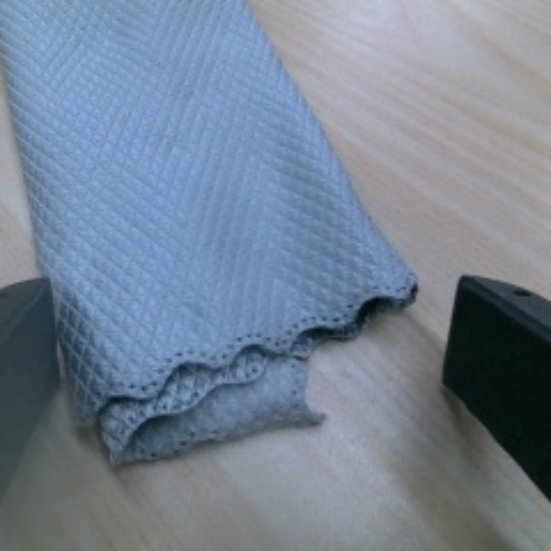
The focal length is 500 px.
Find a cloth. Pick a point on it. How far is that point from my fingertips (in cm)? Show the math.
Where the fingertips would meet: at (245, 303), depth ≈ 11.2 cm
Cloth: at (180, 173), depth ≈ 11.6 cm
Ahead = object depth - fingertip depth = 11.6 - 11.2 = 0.4 cm
Right of the fingertips ≈ -1.5 cm
Down from the fingertips ≈ -3.0 cm
Distance = sqrt(ahead^2 + right^2 + down^2) = sqrt(0.4^2 + (-1.5)^2 + (-3.0)^2) = 3.4 cm
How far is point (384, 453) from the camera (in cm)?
9.5
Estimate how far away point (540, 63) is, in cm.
14.6
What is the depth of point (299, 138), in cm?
12.1
